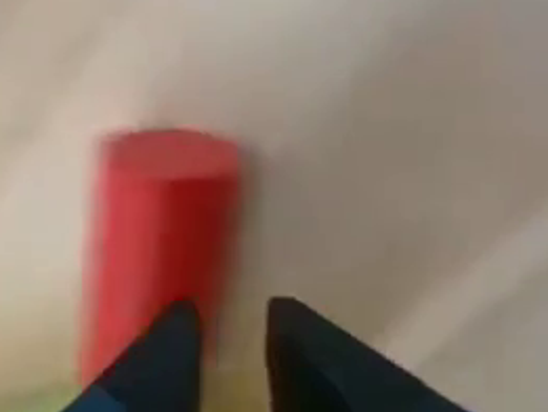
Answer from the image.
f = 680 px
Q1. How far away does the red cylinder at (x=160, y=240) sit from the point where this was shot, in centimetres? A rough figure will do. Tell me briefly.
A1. The depth of the red cylinder at (x=160, y=240) is 13 centimetres.

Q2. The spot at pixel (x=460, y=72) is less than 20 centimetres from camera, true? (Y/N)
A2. Y

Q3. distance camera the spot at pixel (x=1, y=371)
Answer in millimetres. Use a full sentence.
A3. The camera sees the spot at pixel (x=1, y=371) at a depth of 178 millimetres.

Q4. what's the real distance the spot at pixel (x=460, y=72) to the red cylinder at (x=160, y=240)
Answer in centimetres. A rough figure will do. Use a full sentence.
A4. The actual distance between the spot at pixel (x=460, y=72) and the red cylinder at (x=160, y=240) is close to 7 centimetres.

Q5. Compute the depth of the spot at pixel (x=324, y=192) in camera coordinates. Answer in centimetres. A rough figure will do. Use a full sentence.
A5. Seen from the camera, the spot at pixel (x=324, y=192) lies at a depth of 15 centimetres.

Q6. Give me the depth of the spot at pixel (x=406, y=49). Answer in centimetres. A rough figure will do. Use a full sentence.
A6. The distance from the camera to the spot at pixel (x=406, y=49) is 14 centimetres.

